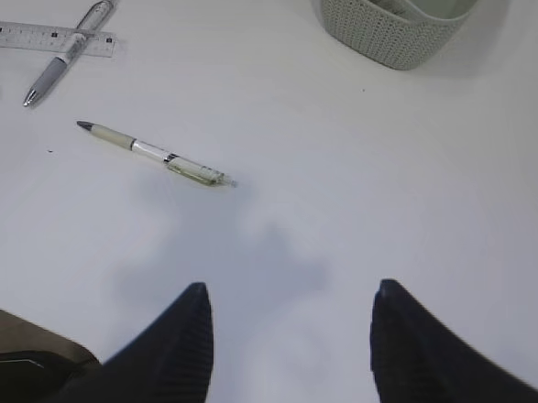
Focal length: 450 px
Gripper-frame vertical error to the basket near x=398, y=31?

up: 1.6 in

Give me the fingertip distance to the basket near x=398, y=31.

14.3 in

